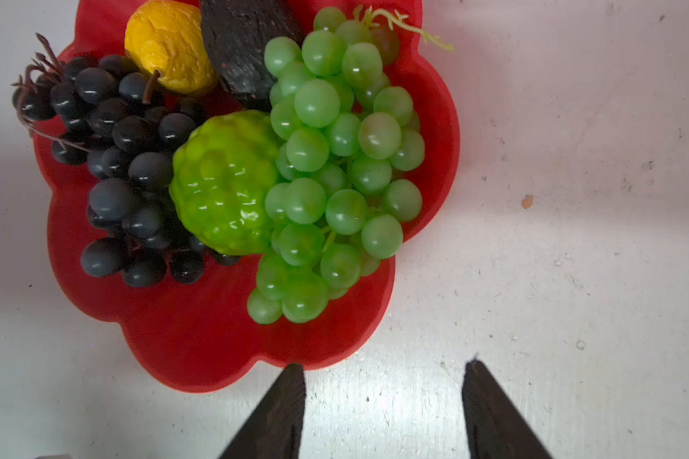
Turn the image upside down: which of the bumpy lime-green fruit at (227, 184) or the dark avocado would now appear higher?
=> the bumpy lime-green fruit
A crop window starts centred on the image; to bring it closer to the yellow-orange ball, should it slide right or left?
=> left
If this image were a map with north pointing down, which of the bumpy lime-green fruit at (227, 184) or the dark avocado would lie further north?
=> the bumpy lime-green fruit
